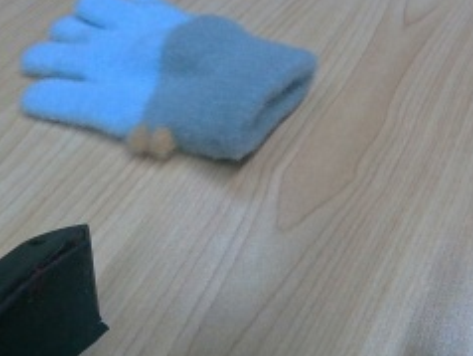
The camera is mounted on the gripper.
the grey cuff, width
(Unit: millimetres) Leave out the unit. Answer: 53
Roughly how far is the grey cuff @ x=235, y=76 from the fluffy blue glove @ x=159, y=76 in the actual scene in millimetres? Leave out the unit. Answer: 33
